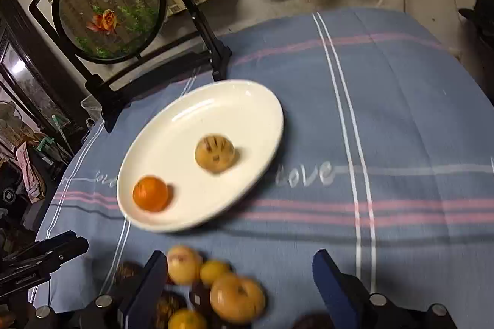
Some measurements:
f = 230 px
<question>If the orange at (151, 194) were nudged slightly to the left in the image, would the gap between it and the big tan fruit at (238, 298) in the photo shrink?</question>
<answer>no</answer>
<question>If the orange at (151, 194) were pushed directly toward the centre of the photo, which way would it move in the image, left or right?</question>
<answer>right</answer>
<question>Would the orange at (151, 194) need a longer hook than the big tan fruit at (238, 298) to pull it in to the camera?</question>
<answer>yes</answer>
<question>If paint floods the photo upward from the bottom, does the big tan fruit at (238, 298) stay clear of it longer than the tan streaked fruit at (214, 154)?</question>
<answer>no</answer>
